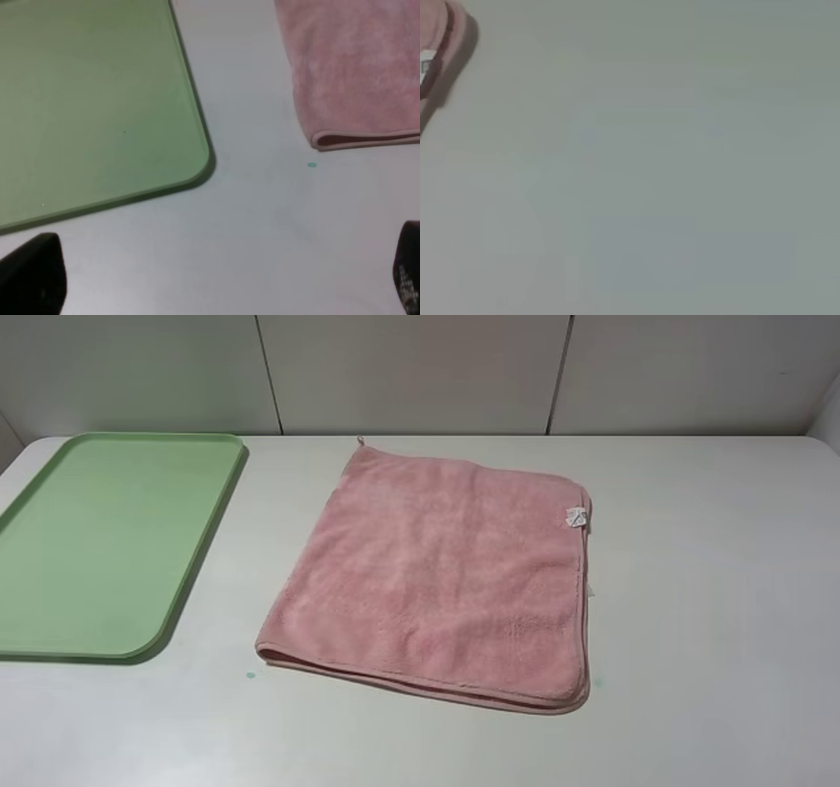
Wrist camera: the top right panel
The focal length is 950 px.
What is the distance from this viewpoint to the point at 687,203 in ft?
1.599

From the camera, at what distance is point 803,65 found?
565 mm

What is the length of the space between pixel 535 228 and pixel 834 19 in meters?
0.247

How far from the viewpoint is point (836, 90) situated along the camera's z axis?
0.549 m

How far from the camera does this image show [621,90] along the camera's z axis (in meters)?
0.546

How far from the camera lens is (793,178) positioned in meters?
0.500

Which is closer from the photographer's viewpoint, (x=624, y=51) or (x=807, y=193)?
(x=807, y=193)

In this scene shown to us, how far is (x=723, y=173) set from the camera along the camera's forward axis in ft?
1.645

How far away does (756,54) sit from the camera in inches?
22.48

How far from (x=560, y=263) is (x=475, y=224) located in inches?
1.91

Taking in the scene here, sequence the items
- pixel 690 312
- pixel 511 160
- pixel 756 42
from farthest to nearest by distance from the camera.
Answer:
pixel 756 42
pixel 511 160
pixel 690 312

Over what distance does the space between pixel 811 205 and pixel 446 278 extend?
18.4 centimetres

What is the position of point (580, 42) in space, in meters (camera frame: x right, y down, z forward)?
(-0.030, -0.069, 0.575)

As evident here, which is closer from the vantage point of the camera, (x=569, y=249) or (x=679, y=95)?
(x=569, y=249)

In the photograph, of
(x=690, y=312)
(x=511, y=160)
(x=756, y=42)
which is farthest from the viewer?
(x=756, y=42)

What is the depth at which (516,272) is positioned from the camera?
1.496 feet

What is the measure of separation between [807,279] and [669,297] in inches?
2.65

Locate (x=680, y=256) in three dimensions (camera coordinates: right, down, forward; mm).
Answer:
(25, 48, 464)

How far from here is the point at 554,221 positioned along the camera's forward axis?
1.566 feet

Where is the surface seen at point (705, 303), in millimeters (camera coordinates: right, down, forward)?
(35, 68, 444)

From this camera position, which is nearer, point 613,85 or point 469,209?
point 469,209

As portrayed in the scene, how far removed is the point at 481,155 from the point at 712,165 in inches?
4.77

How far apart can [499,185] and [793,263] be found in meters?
0.154
